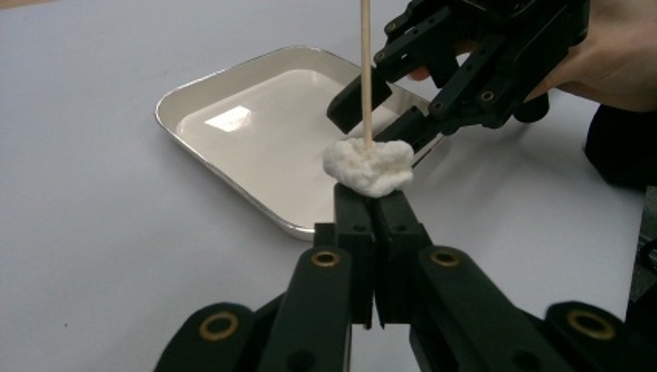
Report the depth value at pixel 321,137. I need it in inches. Reply in plain English.
=> The range from the camera to pixel 321,137 is 8.8 in.
Report the depth value at the cotton swab near 369,166. I need it in inches. Reply in plain English.
=> The range from the camera to the cotton swab near 369,166 is 3.6 in.
Report the depth value at pixel 493,191. I need it in inches. Reply in plain English.
=> The range from the camera to pixel 493,191 is 8.3 in.
Report the depth value at pixel 304,185. I need it in inches. Reply in plain English.
=> The range from the camera to pixel 304,185 is 7.6 in.
